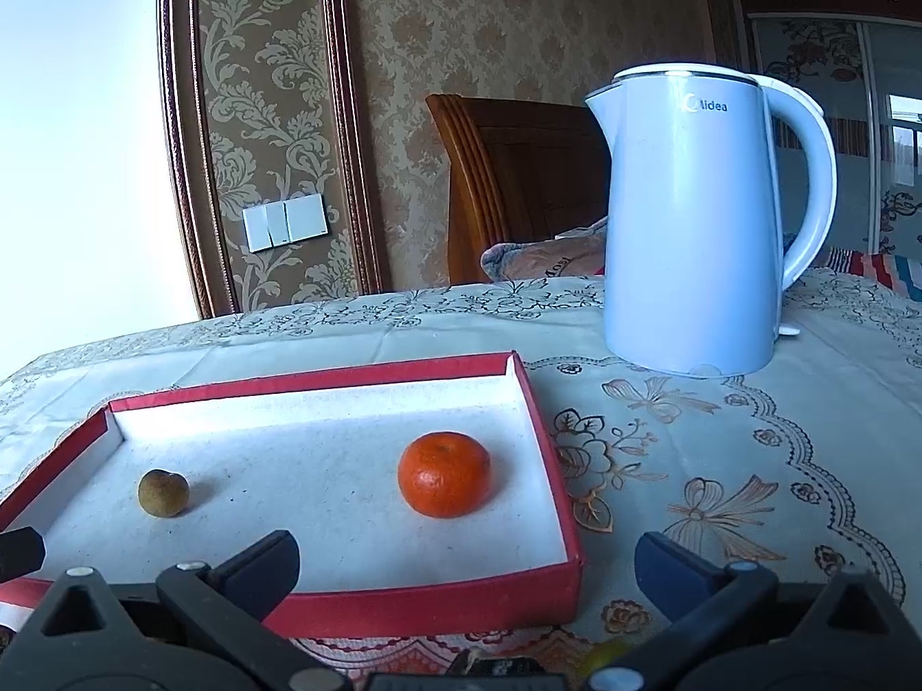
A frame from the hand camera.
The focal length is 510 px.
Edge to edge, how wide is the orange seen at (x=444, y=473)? 4.4 cm
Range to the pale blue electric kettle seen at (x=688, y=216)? 31.6 cm
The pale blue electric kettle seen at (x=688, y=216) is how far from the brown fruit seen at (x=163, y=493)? 37.5 cm
